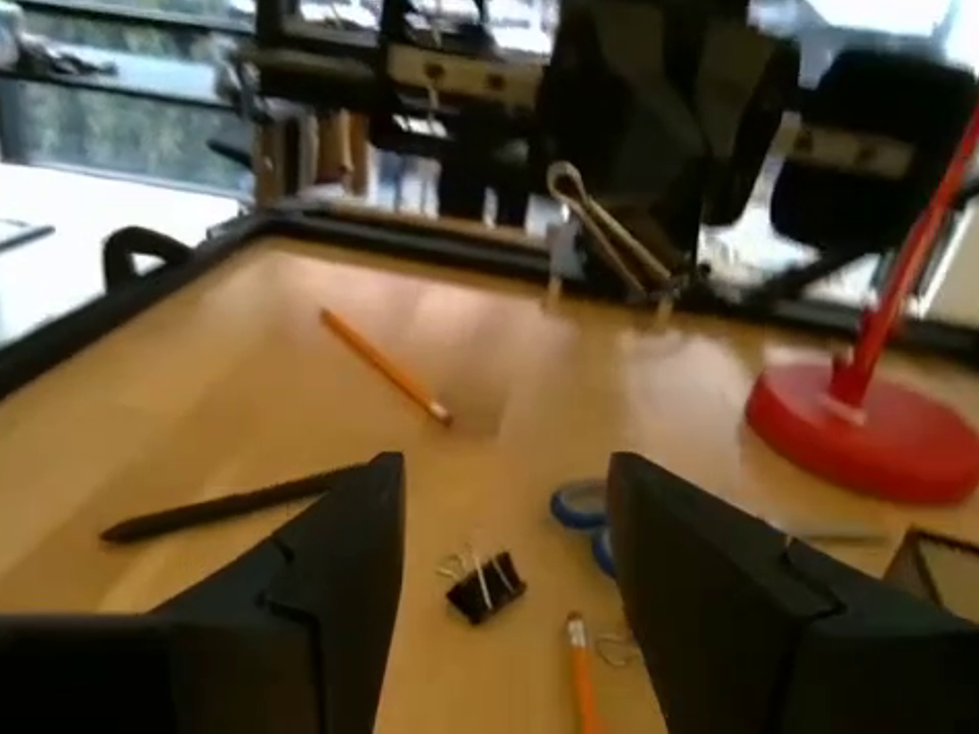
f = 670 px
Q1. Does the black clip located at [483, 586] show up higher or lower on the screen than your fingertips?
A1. lower

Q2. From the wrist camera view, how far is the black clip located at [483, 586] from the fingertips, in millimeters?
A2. 202 millimeters

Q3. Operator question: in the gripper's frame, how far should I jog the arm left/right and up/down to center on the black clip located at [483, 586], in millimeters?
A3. 8 millimeters to the right, 136 millimeters down

